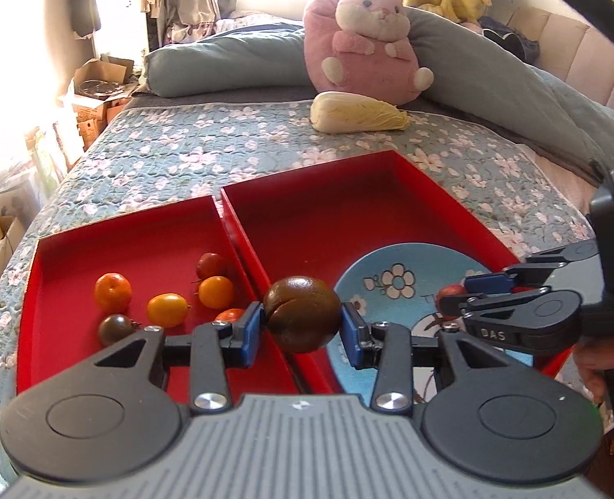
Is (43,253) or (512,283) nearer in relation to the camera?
(512,283)

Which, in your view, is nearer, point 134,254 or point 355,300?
point 355,300

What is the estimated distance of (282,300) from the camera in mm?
137

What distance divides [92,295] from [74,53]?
216.2 cm

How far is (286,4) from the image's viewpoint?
172.8 cm

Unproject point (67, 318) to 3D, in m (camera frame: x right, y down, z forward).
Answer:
(-0.247, 0.074, 0.241)

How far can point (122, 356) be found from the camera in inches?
3.20

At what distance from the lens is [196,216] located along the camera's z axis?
14.28 inches

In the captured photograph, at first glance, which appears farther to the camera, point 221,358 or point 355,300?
point 355,300

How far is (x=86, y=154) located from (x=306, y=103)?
0.507 meters

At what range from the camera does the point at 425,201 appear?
36.4cm

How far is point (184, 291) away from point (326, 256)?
0.152 metres

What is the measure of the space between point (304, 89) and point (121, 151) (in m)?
0.492

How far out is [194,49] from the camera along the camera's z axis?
2.123 feet

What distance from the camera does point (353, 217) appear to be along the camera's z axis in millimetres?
376

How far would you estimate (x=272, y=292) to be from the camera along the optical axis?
14.2 centimetres

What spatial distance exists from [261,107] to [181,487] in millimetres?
717

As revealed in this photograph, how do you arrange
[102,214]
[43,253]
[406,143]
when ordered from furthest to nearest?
1. [406,143]
2. [102,214]
3. [43,253]

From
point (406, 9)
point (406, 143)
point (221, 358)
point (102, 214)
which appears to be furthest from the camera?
point (406, 9)

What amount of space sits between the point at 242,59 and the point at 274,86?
120 mm

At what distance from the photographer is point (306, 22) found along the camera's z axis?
24.79 inches

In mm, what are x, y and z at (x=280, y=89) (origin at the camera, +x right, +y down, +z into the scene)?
(-71, -426, 741)

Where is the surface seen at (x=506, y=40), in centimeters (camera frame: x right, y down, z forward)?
(110.2, -112.8, 111.7)
